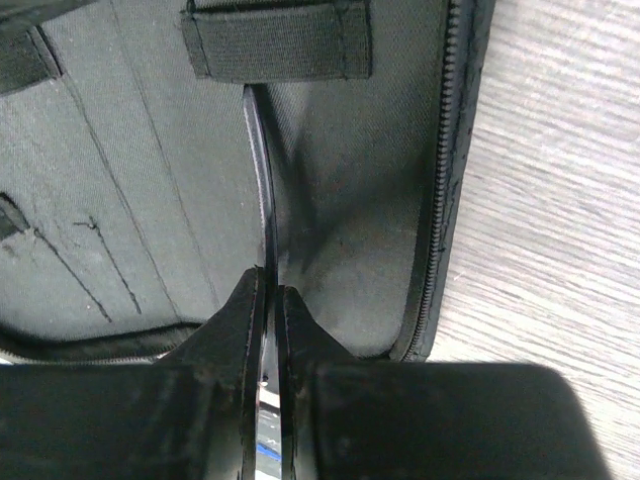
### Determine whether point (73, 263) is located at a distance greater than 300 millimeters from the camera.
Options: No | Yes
No

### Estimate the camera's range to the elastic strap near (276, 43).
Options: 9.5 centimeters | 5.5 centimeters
9.5 centimeters

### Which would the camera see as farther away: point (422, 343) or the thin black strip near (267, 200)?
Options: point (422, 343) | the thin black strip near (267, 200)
point (422, 343)

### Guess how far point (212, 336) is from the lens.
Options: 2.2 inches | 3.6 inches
3.6 inches

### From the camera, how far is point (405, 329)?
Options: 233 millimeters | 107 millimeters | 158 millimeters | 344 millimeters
158 millimeters

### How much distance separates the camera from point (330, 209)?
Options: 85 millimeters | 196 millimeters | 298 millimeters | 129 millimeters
129 millimeters

